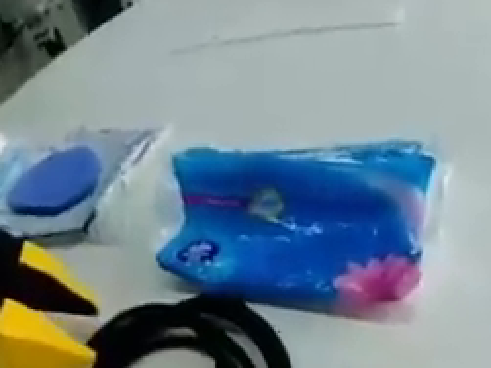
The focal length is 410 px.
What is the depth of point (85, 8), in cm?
299.5
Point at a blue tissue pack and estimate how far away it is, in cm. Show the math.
Pixel: (319, 228)
Endpoints: (298, 149), (298, 304)
Span in the image = 304 - 149 = 155 px
Real span: about 7.6 cm
Depth = focal length * real span / span in the image = 410 * 7.6 / 155 = 20.1 cm
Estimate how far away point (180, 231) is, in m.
0.22
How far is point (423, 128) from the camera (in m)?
0.26
